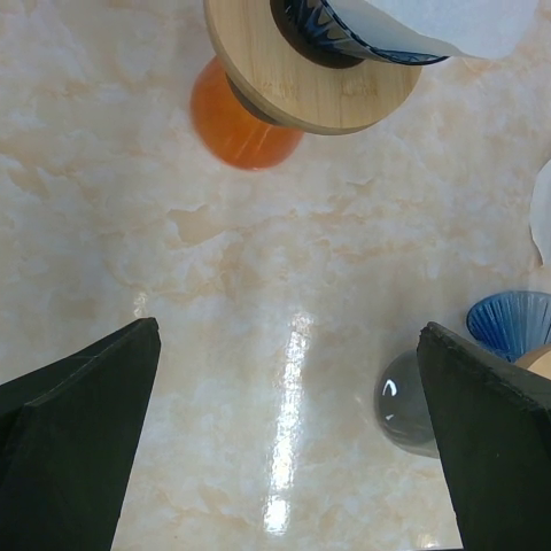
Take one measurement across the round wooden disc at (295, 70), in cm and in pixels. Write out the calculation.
Physical size ≈ 9.7 cm
Opposite edges: (210, 34), (391, 112)
Size in the image = √((391 − 210)² + (112 − 34)²) = 197 px
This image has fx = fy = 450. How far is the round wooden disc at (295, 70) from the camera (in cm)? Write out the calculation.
Distance = focal length × physical size / size in the image = 450 × 9.7 / 197 = 22.2 cm
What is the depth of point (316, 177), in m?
0.37
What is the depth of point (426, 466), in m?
0.39
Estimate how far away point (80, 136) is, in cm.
31.0
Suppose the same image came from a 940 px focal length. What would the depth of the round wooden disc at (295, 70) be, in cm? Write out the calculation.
Distance = focal length × physical size / size in the image = 940 × 9.7 / 197 = 46.3 cm
